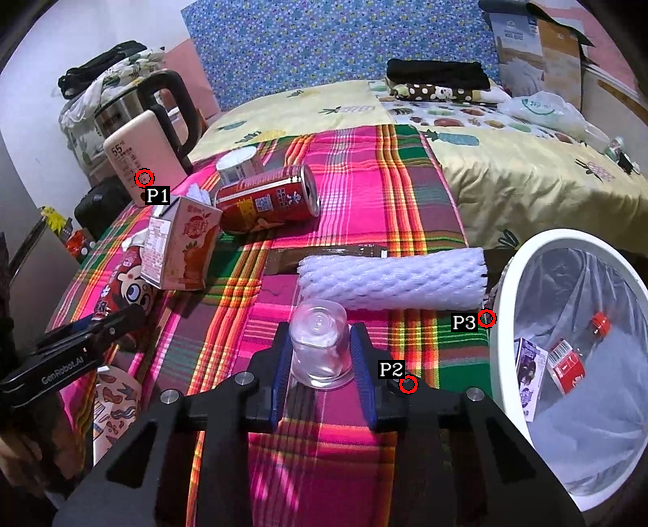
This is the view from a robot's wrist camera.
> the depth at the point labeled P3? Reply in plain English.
It's roughly 5.4 inches from the lens.
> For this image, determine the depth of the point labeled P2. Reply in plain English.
It's roughly 2.8 inches from the lens.
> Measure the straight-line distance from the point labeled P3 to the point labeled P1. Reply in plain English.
I get 19.5 inches.
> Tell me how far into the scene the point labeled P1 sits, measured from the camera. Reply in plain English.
It's 13.2 inches away.
